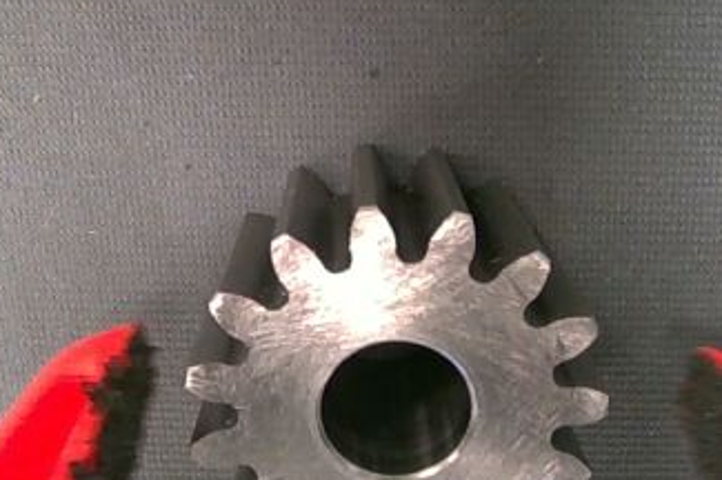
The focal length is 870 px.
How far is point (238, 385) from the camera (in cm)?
8.4
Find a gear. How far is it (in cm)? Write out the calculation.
Location: (396, 403)
Opposite edges: (215, 321), (595, 419)
Apparent size = √((595 − 215)² + (419 − 321)²) = 392 px
True size ≈ 3.9 cm
Depth = focal length × true size ÷ apparent size = 870 × 3.9 ÷ 392 = 8.7 cm
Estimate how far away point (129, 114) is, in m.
0.103
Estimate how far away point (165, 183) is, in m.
0.106
